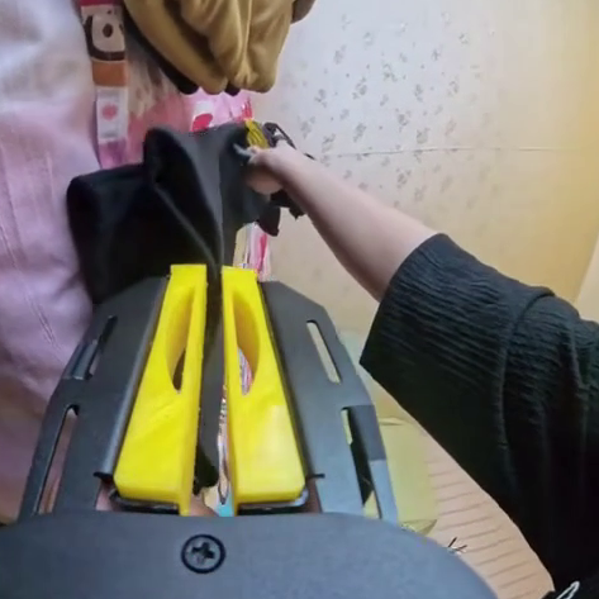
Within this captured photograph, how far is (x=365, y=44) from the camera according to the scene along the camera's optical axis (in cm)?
159.0

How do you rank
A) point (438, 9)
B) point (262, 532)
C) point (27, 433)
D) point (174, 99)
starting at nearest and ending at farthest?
point (262, 532)
point (27, 433)
point (174, 99)
point (438, 9)

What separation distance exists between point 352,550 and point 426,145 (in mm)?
2216

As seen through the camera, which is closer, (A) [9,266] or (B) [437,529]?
(A) [9,266]

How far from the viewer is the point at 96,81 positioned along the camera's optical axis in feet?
0.73

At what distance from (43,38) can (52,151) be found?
82 millimetres

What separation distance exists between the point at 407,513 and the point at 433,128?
8.610 feet

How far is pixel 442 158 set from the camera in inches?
78.01

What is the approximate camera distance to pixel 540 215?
7.220 ft

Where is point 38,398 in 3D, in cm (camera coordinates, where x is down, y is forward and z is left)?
(9.1, 24.8, 22.0)

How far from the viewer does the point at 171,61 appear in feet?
0.99

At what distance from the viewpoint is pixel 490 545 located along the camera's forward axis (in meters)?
2.43

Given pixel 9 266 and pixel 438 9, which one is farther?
pixel 438 9

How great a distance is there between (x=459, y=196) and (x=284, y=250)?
1.16 metres

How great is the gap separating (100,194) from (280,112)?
1.80 m

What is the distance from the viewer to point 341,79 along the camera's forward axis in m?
1.69

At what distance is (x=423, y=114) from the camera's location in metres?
1.82

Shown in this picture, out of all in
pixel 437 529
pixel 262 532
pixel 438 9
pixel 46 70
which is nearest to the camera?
pixel 262 532

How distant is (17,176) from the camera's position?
0.18 meters

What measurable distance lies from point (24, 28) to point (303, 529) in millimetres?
285

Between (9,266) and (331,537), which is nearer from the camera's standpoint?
(331,537)

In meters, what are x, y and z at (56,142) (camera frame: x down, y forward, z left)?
(-0.112, 0.197, 0.167)

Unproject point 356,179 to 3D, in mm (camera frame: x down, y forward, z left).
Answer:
(-687, 2026, -349)
